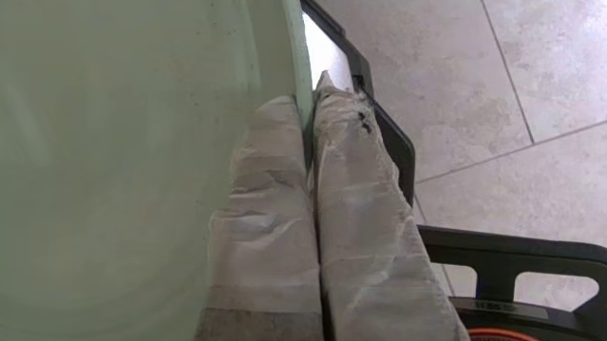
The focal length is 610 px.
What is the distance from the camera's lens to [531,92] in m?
0.92

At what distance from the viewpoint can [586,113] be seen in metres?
0.92

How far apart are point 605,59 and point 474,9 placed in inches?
7.62

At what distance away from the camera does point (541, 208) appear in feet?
3.18

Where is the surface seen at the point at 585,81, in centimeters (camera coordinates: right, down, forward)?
(40.2, -12.9, 90.5)

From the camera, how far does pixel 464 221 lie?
1.00 meters

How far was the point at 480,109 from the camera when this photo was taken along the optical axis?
0.94m

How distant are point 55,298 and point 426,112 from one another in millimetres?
822

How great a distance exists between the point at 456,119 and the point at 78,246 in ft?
2.72

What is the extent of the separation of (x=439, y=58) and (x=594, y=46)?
0.21m

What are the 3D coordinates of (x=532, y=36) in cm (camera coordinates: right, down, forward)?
(32.7, -19.3, 90.1)

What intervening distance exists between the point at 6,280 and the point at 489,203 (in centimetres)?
87.6

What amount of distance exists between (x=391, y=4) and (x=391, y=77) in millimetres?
110

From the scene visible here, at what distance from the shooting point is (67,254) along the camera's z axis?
192mm

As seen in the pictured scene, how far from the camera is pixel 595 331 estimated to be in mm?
282

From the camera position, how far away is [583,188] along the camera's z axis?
3.113 feet

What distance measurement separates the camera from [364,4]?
0.93 meters

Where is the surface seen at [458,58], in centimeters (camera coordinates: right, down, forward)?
(22.9, -16.8, 92.8)
